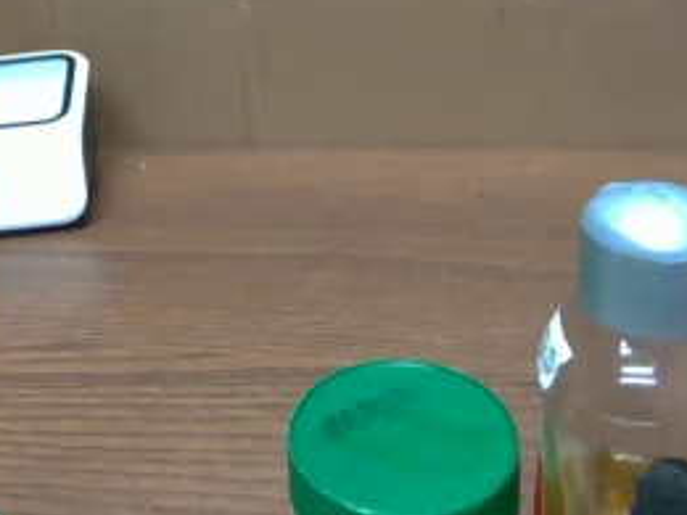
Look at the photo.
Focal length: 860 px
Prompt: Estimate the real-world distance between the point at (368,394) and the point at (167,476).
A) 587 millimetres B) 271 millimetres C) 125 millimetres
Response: C)

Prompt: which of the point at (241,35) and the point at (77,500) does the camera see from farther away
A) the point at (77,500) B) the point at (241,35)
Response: B)

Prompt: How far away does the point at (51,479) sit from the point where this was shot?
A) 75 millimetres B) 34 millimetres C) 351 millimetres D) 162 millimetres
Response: C)

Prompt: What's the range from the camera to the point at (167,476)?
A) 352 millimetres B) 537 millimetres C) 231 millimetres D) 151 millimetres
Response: A)

